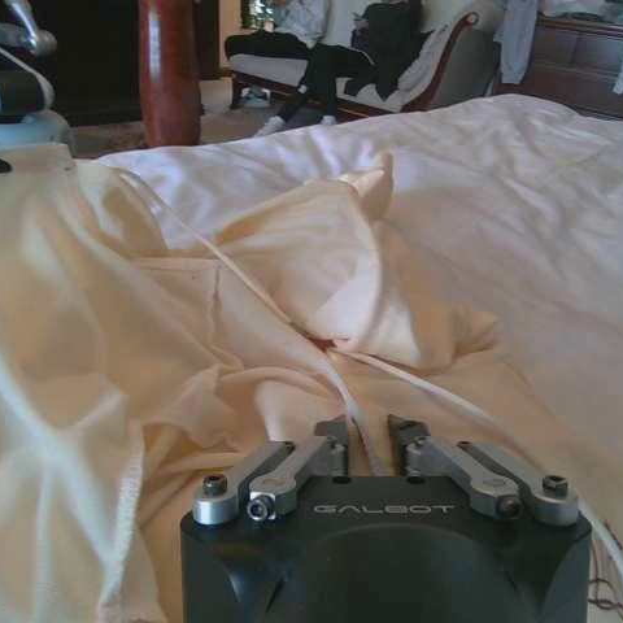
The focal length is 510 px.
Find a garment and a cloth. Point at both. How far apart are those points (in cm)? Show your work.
Garment: pixel (260, 44), depth ≈ 367.9 cm
Cloth: pixel (303, 18), depth ≈ 381.0 cm
Difference in the image plane ≈ 40.4 cm
Depth difference = 381.0 - 367.9 = 13.1 cm
Straight-line distance = √(difference in the image plane² + depth difference²) = √(40.4² + 13.1²) = 42.5 cm
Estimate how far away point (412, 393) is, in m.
0.26
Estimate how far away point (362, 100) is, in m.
3.15
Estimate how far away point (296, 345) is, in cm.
28.7
